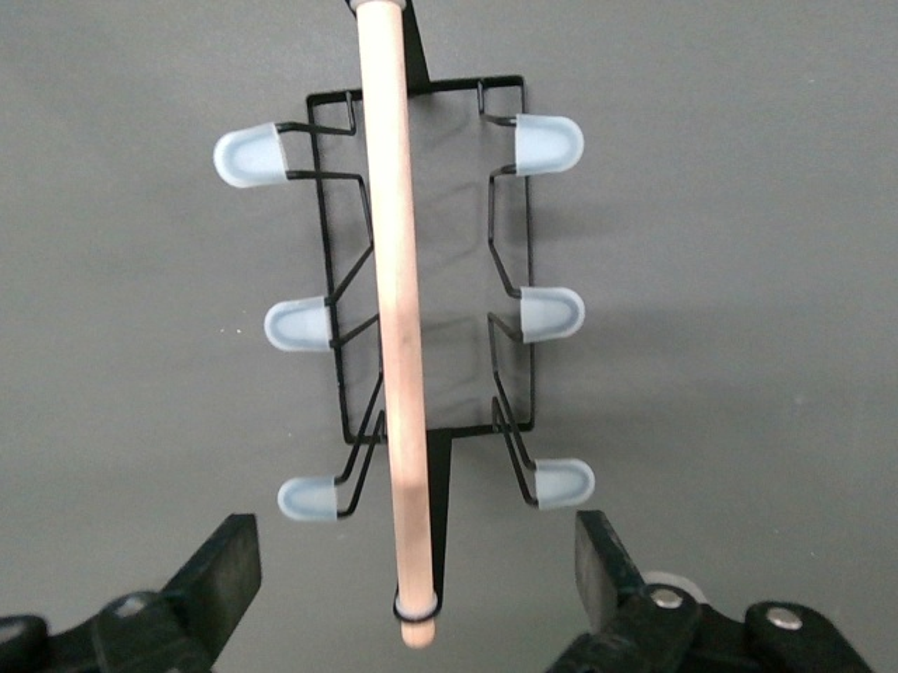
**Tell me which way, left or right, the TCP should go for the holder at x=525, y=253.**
right

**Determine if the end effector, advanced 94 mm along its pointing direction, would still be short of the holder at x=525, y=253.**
yes

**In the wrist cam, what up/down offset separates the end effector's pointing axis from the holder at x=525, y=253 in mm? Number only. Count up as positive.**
103

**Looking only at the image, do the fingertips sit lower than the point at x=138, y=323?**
yes

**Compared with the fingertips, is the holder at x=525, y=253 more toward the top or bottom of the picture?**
top

